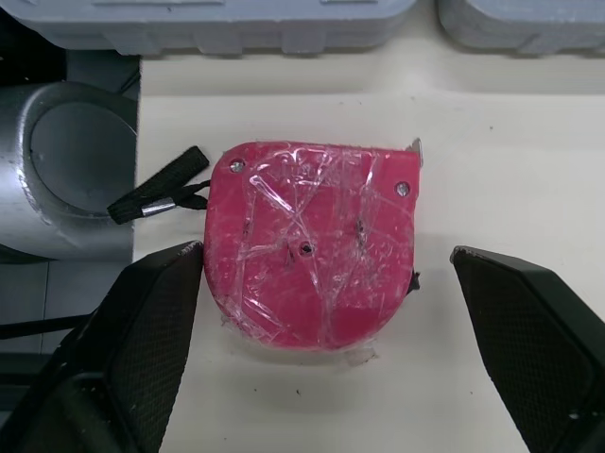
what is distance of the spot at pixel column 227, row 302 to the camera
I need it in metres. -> 0.093 m
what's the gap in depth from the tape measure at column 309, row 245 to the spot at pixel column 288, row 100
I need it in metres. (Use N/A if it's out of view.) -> 0.021 m
